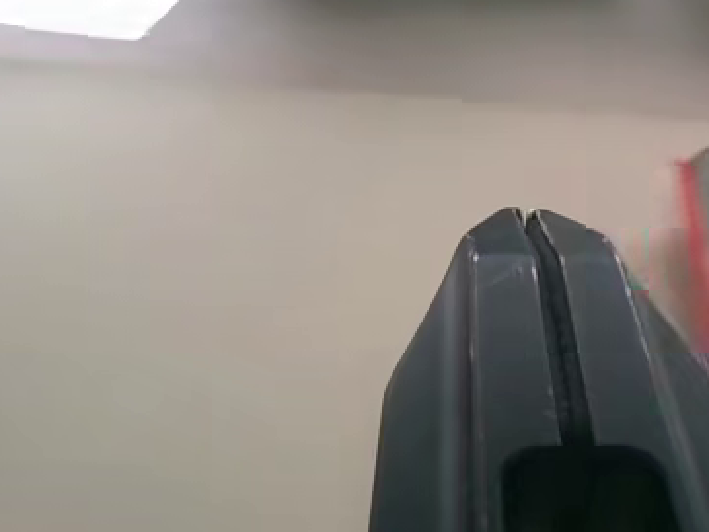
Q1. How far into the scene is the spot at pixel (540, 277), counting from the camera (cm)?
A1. 7.4 cm

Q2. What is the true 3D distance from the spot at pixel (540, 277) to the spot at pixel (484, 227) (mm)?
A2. 13 mm

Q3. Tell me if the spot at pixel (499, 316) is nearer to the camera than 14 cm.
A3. Yep

